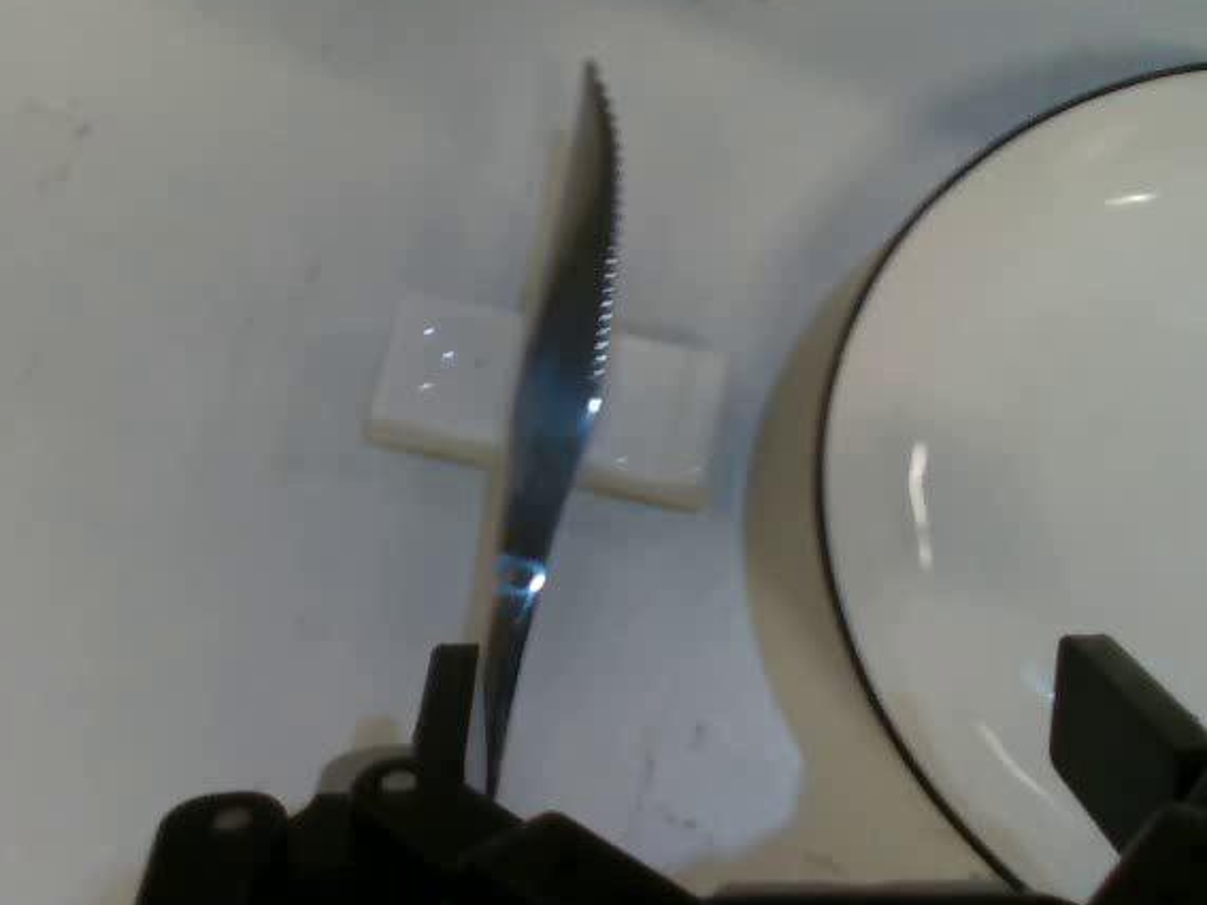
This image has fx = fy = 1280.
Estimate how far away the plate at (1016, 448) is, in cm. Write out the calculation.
Real size ≈ 14.4 cm
Edges: (1013, 135), (1013, 876)
Size in the image = 876 - 135 = 741 px
Depth = focal length × real size / size in the image = 1280 × 14.4 / 741 = 24.9 cm
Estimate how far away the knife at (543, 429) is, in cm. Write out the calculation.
Real size ≈ 1.7 cm
Edges: (509, 422), (586, 438)
Size in the image = √((586 - 509)² + (438 - 422)²) = 79 px
Depth = focal length × real size / size in the image = 1280 × 1.7 / 79 = 27.5 cm
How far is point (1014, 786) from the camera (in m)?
0.24
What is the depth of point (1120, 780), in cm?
14.7
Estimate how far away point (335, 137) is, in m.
0.31
